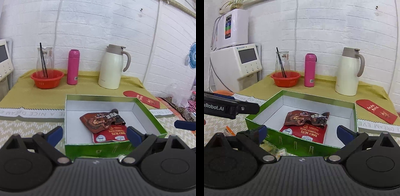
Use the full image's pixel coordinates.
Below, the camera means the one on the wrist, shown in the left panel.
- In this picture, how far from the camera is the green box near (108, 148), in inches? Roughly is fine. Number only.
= 9
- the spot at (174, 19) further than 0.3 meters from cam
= yep
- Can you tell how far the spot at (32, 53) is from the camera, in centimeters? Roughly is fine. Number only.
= 57
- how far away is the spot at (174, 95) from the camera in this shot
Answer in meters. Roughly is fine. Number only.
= 0.87
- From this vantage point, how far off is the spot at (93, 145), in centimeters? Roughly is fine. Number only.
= 21
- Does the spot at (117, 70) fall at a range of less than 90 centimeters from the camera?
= yep
